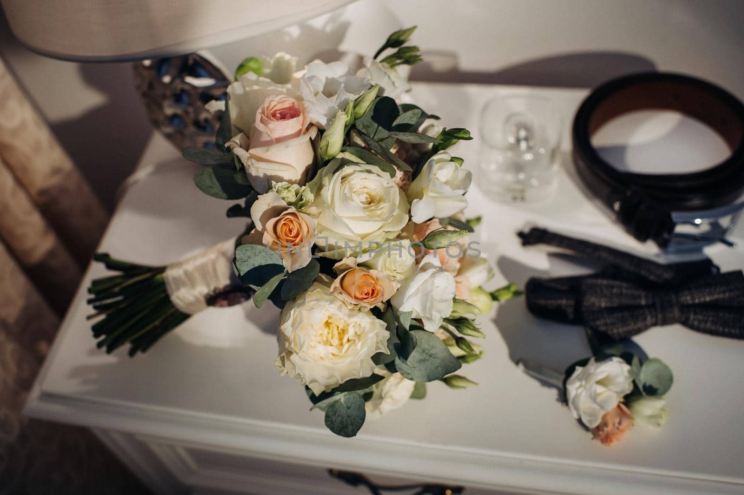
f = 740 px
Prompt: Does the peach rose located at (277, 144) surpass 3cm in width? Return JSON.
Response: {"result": true}

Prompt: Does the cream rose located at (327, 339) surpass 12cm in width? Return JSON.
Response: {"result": false}

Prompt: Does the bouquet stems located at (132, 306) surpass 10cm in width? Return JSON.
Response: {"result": false}

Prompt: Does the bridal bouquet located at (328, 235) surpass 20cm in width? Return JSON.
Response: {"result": true}

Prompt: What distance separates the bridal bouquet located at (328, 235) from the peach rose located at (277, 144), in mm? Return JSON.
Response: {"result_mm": 70}

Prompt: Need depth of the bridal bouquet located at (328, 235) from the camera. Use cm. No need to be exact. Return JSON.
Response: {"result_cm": 50}

